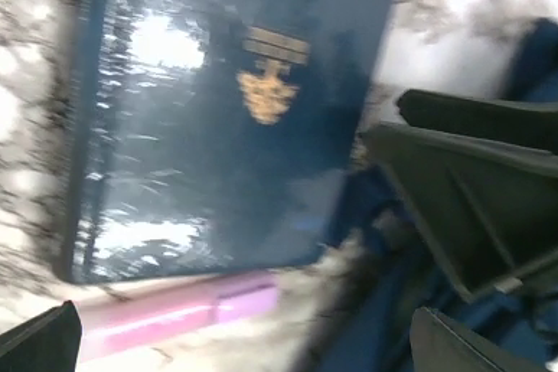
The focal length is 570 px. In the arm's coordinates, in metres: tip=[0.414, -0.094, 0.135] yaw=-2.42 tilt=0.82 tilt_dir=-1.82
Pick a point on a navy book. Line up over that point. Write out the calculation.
Navy book: pixel (234, 10)
Spot straight below the gripper: (83, 216)
Error right in the picture ≈ 0.069 m
Error up in the picture ≈ 0.070 m
Picture right, in the arm's axes = (cos(yaw), sin(yaw)) = (cos(-2.42), sin(-2.42)) = (-0.751, -0.661)
Picture up, in the arm's axes = (-sin(yaw), cos(yaw)) = (0.661, -0.751)
Move = error right × picture right + error up × picture up = 0.069 × (-0.751, -0.661) + 0.070 × (0.661, -0.751) = (-0.006, -0.098) m
New position = tip + move = (0.414, -0.094) + (-0.006, -0.098) = (0.408, -0.192) m
Length of the move = √((-0.006)² + (-0.098)²) = 0.098 m
Lined up to begin with (within 0.02 m)? 0.098 ≥ 0.02, so no
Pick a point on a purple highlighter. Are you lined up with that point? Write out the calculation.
Purple highlighter: pixel (147, 320)
Spot straight below the gripper: (83, 216)
Error right in the picture ≈ 0.027 m
Error up in the picture ≈ -0.062 m
Picture right, in the arm's axes = (cos(yaw), sin(yaw)) = (cos(-2.42), sin(-2.42)) = (-0.751, -0.661)
Picture up, in the arm's axes = (-sin(yaw), cos(yaw)) = (0.661, -0.751)
Move = error right × picture right + error up × picture up = 0.027 × (-0.751, -0.661) + (-0.062) × (0.661, -0.751) = (-0.061, 0.029) m
New position = tip + move = (0.414, -0.094) + (-0.061, 0.029) = (0.353, -0.065) m
Length of the move = √((-0.061)² + 0.029²) = 0.068 m
Lined up (within 0.02 m)? 0.068 ≥ 0.02, so no
